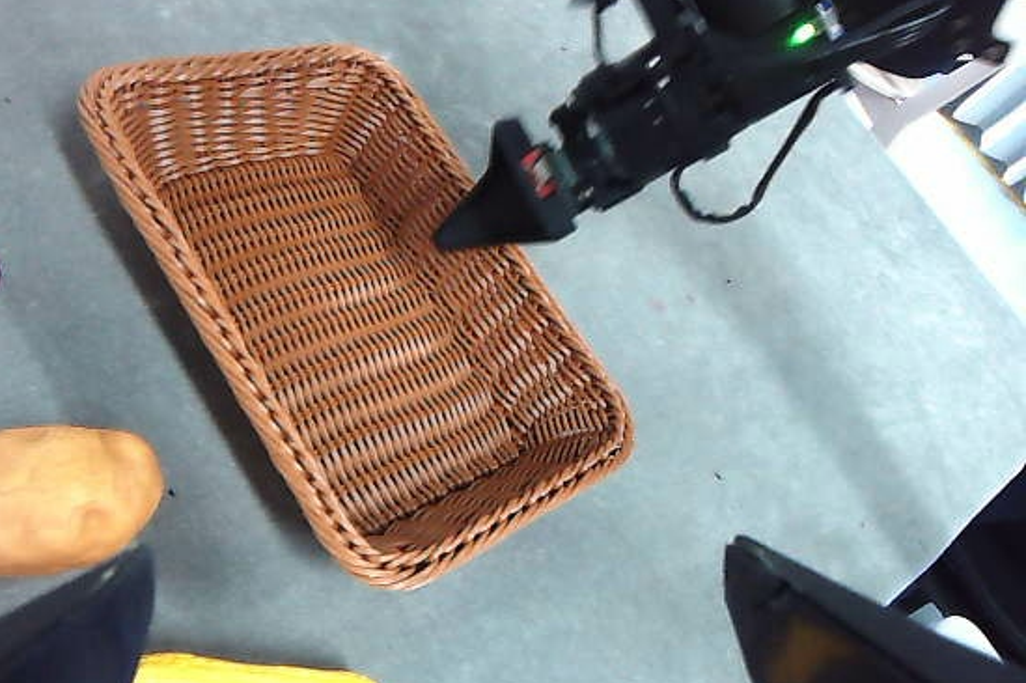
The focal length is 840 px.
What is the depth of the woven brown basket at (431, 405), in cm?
44.6
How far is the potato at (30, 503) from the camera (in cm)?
31.9
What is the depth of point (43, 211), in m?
0.439
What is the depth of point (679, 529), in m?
0.518
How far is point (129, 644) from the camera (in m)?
0.119
